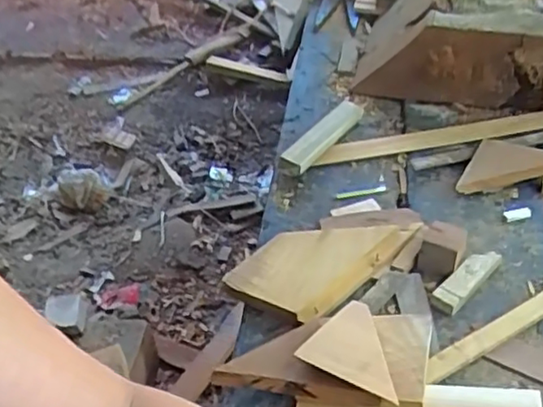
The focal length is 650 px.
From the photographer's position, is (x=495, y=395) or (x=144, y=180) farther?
(x=144, y=180)

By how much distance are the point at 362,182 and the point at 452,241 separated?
0.220m

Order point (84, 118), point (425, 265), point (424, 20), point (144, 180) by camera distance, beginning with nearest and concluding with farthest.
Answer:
point (425, 265)
point (424, 20)
point (144, 180)
point (84, 118)

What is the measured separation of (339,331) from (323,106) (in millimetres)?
546

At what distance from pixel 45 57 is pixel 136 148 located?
69.9 centimetres

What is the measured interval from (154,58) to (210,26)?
32.7 centimetres

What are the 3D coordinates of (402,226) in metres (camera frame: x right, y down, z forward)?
(0.189, 0.033, 0.921)

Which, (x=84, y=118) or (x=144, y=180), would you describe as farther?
(x=84, y=118)

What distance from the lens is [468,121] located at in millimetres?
1112

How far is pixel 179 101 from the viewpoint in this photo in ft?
7.610

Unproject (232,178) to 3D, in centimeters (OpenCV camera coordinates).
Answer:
(-12.0, -7.7, 201.1)

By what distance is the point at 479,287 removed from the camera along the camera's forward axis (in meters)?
0.845

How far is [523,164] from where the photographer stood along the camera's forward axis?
0.992 meters

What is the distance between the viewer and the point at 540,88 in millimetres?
1068

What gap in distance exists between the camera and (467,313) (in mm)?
821

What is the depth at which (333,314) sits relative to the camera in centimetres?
82.1

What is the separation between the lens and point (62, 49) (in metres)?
2.580

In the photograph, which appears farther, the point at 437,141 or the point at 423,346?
the point at 437,141

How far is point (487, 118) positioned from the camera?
1124 millimetres

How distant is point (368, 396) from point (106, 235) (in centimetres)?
134.4

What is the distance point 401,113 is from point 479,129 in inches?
5.85

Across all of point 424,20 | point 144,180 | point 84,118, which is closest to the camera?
point 424,20

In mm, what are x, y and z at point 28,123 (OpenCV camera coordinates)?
(-848, -278, 2345)
